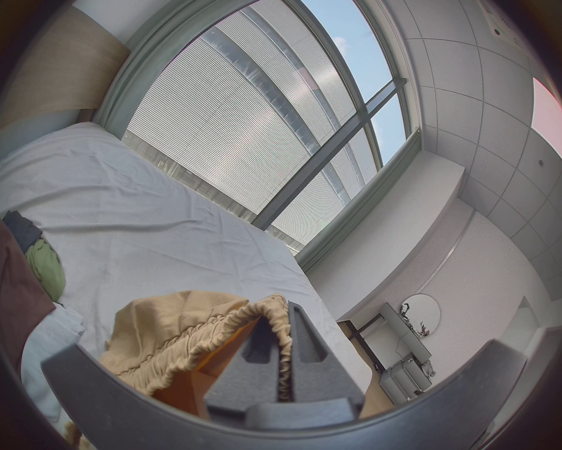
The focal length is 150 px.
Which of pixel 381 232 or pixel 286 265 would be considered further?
pixel 381 232

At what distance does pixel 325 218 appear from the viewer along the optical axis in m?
1.892

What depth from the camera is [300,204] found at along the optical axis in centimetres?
158.4

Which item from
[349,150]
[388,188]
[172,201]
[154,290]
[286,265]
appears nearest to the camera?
[154,290]

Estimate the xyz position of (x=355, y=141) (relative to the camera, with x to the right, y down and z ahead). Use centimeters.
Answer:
(83.6, -92.4, 145.7)

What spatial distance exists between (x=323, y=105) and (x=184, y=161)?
4.241ft

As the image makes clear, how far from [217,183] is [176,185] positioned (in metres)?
0.389

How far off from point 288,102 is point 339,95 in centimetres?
58.2

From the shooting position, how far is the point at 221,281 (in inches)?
21.67

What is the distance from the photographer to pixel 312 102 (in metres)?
1.100

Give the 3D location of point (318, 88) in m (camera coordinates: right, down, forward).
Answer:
(0.330, -1.200, 1.039)

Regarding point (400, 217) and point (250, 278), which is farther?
point (400, 217)

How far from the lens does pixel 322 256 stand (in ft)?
6.602

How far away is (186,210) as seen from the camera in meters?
0.720

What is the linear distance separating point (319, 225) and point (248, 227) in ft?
3.329

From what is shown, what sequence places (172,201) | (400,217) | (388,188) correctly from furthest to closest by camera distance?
(388,188), (400,217), (172,201)

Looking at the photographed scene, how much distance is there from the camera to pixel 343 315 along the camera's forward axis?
1674 millimetres

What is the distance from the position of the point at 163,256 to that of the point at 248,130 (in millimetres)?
1051

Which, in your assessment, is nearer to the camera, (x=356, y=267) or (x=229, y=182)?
(x=229, y=182)

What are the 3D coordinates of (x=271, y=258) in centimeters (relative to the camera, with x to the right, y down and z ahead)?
(-6.5, 24.7, 109.9)

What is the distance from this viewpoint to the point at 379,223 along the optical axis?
1.854 m

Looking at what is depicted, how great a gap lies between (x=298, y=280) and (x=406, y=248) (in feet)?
4.840

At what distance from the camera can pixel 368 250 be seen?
1.802 metres
